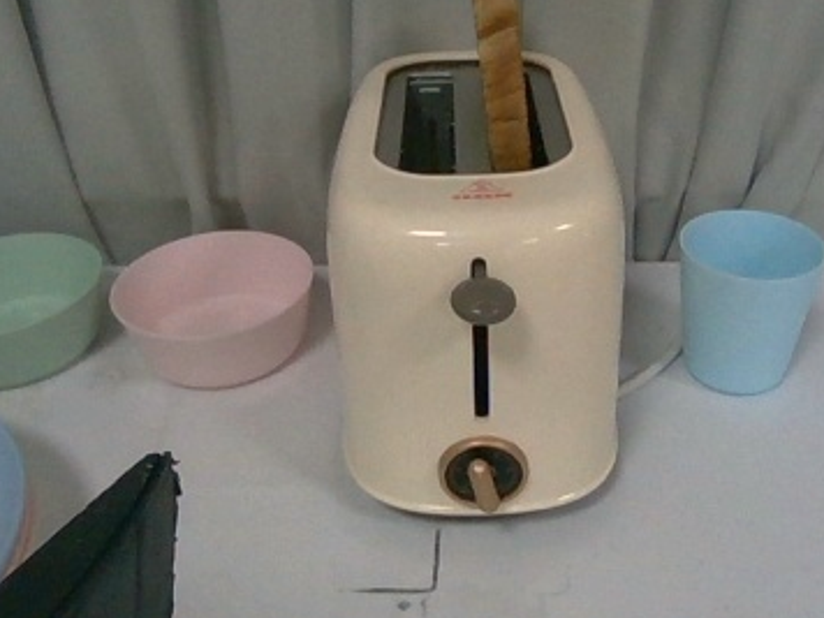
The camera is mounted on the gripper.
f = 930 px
Check whether the light blue cup at [725, 297] measures more than 130 millimeters from side to side. (yes/no) Answer: no
Please estimate the real-world length of the light blue cup at [725, 297], taking its longest visible dimension. Use millimeters. Answer: about 101 millimeters
